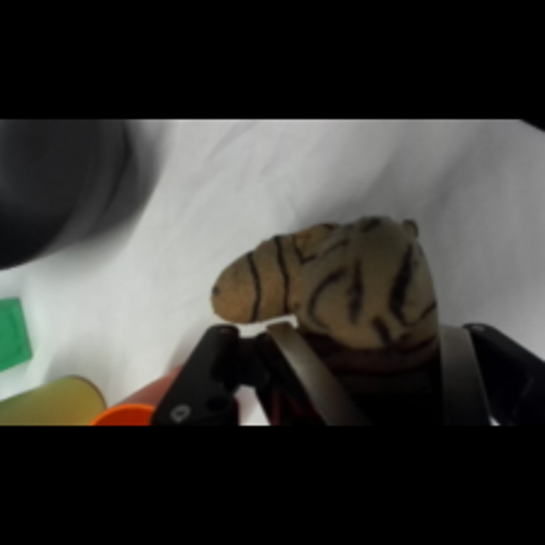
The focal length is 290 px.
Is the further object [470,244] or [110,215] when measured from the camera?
[110,215]

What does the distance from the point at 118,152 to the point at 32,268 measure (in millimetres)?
137

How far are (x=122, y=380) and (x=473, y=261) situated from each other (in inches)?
11.13

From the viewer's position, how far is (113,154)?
7.07 inches

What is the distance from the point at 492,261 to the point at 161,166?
242 mm

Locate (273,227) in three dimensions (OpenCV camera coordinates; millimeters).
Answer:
(0, -35, 214)

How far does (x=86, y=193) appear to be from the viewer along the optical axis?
0.536 ft

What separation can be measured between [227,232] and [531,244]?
20.6 centimetres

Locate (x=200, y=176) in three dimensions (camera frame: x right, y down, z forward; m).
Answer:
(-0.053, -0.074, 0.216)

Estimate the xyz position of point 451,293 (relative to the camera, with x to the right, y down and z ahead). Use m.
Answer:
(0.123, 0.012, 0.204)

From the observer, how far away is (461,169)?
0.19 m

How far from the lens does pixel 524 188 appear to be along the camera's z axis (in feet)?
0.62

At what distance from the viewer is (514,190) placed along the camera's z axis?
0.19 meters

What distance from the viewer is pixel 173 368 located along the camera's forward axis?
23.6cm

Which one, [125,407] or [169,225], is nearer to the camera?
[125,407]

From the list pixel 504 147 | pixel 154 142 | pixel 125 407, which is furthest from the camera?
pixel 154 142

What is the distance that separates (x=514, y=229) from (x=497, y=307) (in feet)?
0.17

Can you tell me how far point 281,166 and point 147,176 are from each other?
101 millimetres

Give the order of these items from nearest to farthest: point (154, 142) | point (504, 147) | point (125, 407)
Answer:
point (125, 407), point (504, 147), point (154, 142)

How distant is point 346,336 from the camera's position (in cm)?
9.8

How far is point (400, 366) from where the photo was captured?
0.09m

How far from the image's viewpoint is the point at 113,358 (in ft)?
0.80
